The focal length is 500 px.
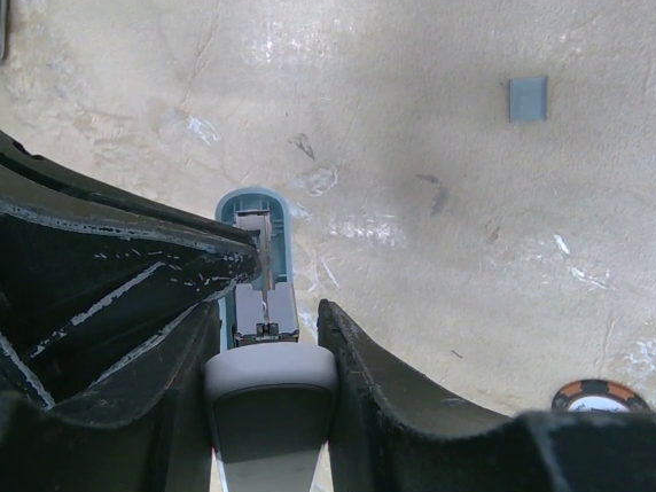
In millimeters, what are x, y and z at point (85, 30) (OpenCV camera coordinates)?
(-150, -134, 293)

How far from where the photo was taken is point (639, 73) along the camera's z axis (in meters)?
0.187

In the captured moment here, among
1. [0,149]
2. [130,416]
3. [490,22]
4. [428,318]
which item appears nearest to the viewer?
[130,416]

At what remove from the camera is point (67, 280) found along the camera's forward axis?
134 millimetres

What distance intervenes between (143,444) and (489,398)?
0.231 metres

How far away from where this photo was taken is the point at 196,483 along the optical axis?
10.0 centimetres

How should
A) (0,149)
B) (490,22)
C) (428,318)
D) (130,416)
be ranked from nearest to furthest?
1. (130,416)
2. (0,149)
3. (490,22)
4. (428,318)

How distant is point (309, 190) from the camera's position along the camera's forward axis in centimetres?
26.4

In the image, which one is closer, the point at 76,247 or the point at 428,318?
the point at 76,247

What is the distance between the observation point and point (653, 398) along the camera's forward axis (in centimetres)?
22.6

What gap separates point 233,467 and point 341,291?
0.160 metres

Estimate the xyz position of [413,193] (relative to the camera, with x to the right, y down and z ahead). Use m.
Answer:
(0.039, -0.025, 0.239)

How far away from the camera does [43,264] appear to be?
5.03 inches

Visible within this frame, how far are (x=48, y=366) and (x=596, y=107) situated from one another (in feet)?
0.685

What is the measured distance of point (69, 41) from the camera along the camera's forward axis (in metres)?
0.303

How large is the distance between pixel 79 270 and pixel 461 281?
0.173 m

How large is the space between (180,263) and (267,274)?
3.7cm

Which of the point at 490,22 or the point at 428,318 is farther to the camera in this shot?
the point at 428,318

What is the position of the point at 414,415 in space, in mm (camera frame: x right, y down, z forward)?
(11, 23, 68)

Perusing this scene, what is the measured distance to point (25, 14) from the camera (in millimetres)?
311

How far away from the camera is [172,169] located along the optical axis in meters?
0.302

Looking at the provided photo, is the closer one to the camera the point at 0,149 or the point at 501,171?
the point at 0,149

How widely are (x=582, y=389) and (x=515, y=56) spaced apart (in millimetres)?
148
